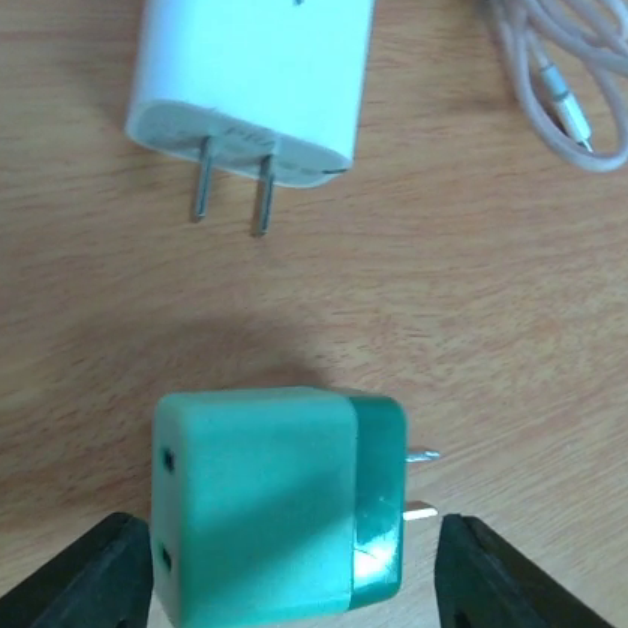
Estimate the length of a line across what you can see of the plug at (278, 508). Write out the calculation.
True span ≈ 4.6 cm
Edges: (152, 515), (405, 502)
Apparent span = √((405 - 152)² + (515 - 502)²) = 253 px
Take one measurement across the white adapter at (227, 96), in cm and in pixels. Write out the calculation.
True span ≈ 4.2 cm
Edges: (133, 83), (359, 115)
Apparent span = √((359 - 133)² + (115 - 83)²) = 228 px
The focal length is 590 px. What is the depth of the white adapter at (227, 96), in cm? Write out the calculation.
Distance = focal length × true span / apparent span = 590 × 4.2 / 228 = 10.9 cm
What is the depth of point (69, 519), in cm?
11.2
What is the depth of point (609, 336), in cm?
17.9
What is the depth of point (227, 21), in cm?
9.9
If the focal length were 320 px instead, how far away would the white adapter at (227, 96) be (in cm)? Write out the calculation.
Distance = focal length × true span / apparent span = 320 × 4.2 / 228 = 5.9 cm
